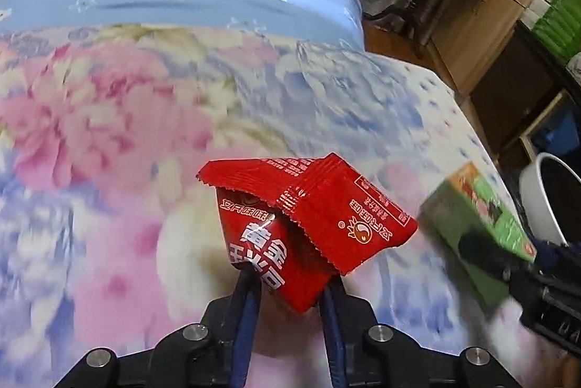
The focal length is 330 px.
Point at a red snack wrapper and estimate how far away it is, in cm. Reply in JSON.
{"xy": [306, 221], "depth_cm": 10.3}
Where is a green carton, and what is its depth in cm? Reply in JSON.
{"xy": [464, 204], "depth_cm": 17.5}
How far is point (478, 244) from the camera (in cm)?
16.4
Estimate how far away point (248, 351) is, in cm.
8.1
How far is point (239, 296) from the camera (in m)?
0.094
